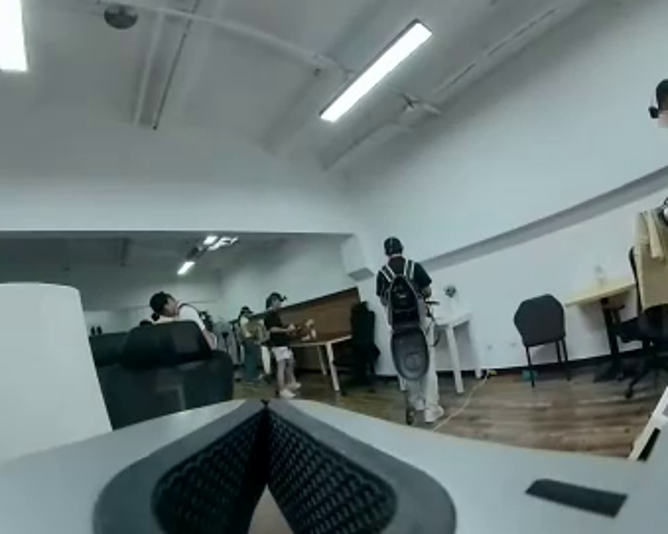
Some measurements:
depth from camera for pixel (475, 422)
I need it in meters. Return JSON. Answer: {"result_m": 2.37}
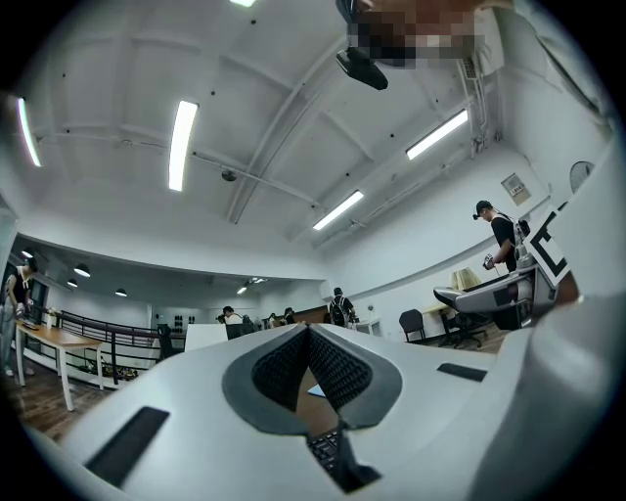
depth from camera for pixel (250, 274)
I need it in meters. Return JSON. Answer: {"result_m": 3.20}
